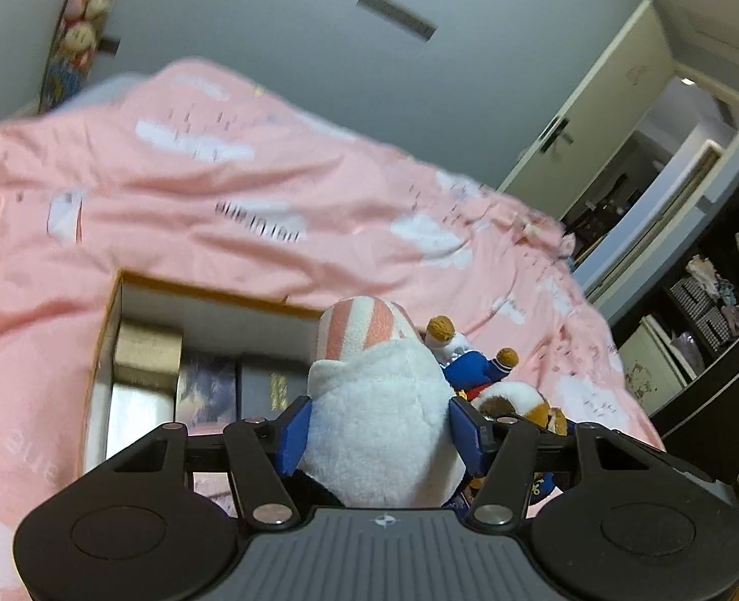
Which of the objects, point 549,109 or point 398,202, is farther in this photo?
point 549,109

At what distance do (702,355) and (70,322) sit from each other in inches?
94.20

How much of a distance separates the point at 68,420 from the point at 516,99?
7.419 ft

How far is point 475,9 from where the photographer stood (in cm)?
145.4

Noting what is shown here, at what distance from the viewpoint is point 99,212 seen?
0.33 m

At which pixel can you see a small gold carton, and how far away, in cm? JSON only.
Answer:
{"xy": [147, 353], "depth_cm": 26.3}

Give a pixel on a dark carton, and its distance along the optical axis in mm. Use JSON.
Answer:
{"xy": [266, 389], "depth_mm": 331}

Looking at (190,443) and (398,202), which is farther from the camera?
(398,202)

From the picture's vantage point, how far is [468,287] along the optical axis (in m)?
0.74

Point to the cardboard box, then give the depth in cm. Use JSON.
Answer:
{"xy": [111, 330], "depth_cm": 23.1}

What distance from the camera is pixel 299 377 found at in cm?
35.9

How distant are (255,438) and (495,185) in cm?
234.2

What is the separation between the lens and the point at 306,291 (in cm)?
48.4

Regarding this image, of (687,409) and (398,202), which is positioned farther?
(687,409)

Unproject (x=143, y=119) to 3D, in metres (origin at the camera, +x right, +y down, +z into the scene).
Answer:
(-0.395, -0.318, 0.512)

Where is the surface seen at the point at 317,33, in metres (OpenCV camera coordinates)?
(-0.263, -1.306, 1.484)

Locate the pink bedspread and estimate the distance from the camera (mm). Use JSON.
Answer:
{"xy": [231, 189], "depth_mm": 520}

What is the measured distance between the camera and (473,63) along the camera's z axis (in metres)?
1.67

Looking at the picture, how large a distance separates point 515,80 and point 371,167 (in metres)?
1.62

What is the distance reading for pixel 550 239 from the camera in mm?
1286

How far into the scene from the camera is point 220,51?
143.5 centimetres
